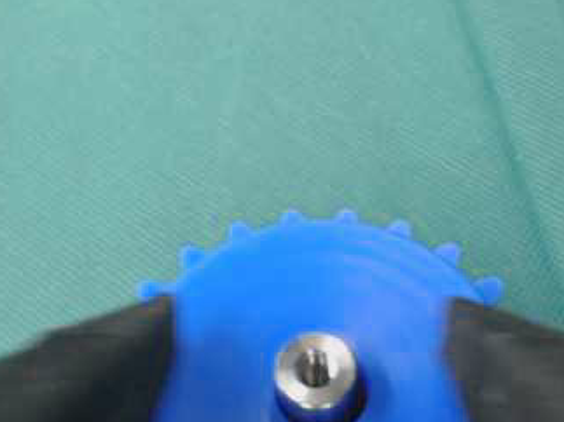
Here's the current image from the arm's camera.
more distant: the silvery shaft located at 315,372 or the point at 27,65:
The point at 27,65
